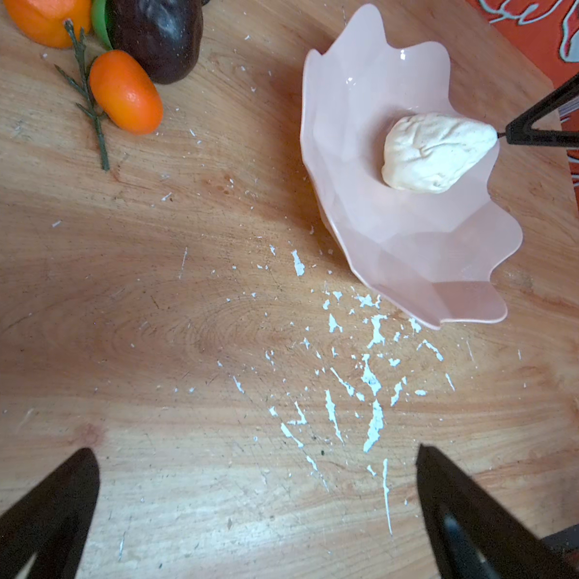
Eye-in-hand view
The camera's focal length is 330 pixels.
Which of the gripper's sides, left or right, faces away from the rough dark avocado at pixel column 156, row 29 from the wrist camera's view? right
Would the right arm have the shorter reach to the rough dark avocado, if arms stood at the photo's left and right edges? no
